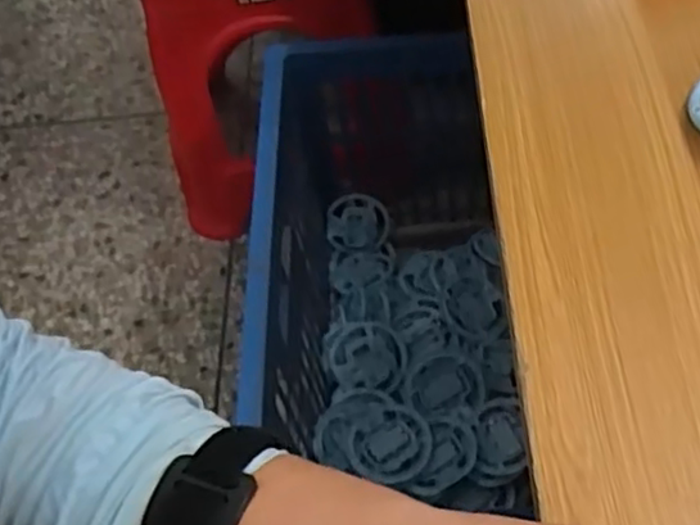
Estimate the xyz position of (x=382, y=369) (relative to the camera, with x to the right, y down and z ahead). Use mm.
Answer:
(47, 143, 1066)

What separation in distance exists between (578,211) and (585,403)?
0.120 meters

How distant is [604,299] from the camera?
403 millimetres

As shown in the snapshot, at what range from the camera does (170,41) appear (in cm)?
112.5

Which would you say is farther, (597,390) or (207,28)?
(207,28)

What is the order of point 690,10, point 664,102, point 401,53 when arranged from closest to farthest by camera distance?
point 664,102
point 690,10
point 401,53

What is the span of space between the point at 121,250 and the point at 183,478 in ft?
3.567

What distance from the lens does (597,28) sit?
52.2cm

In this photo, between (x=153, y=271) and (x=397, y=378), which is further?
(x=153, y=271)

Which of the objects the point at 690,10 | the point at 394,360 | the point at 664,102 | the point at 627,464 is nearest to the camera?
the point at 627,464

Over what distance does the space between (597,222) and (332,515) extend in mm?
234

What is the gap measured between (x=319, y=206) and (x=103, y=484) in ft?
3.141

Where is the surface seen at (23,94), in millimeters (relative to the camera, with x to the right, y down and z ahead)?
(-634, -334, 1581)

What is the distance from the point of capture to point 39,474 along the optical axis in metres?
0.307

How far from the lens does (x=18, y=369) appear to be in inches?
12.92

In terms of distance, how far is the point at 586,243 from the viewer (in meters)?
0.424

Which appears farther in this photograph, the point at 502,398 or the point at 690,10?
the point at 502,398

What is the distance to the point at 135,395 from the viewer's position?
0.321 m

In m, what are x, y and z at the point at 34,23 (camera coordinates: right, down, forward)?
(-0.667, -0.513, 1.702)

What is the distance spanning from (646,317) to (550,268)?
5.7 centimetres

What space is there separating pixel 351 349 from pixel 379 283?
0.489ft

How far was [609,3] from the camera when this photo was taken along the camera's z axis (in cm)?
53.4

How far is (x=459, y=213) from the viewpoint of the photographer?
4.038 ft
